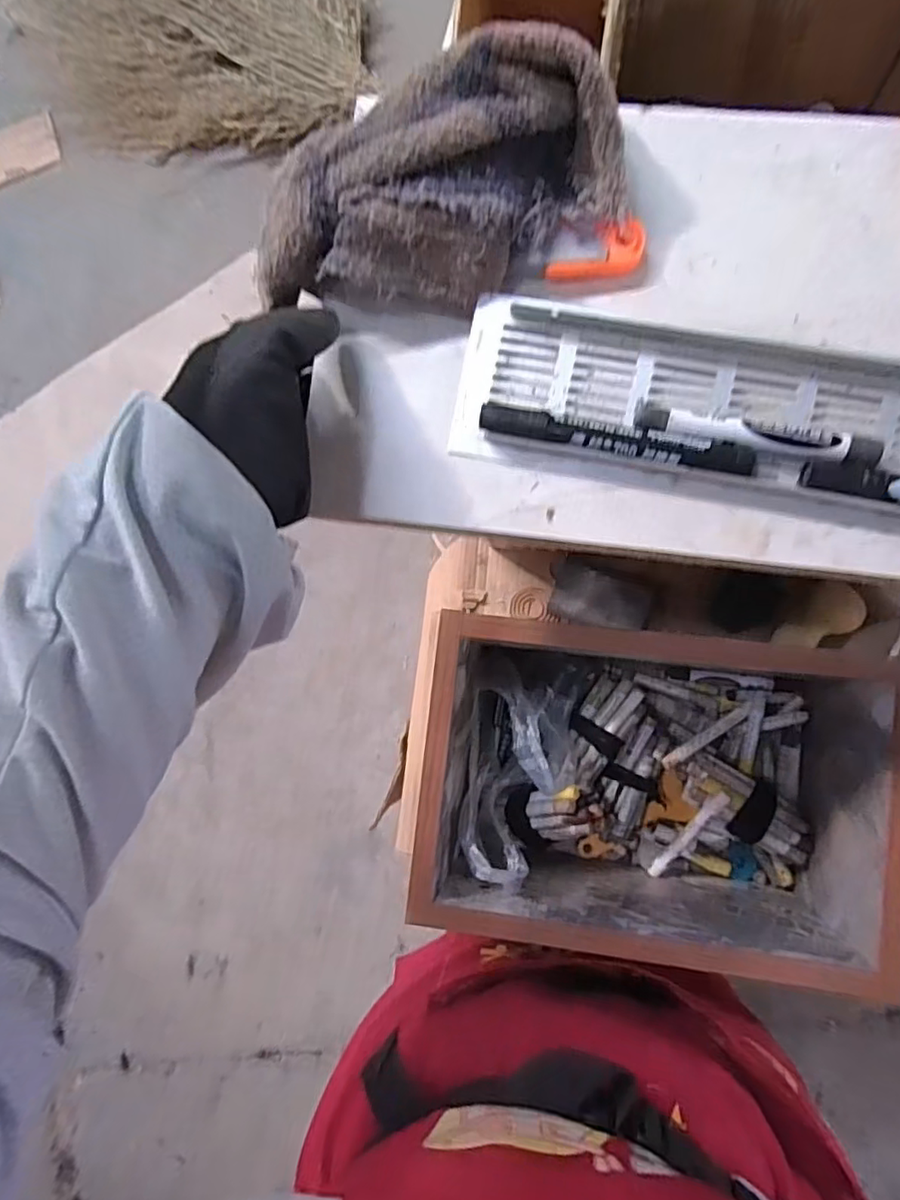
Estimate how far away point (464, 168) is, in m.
0.256
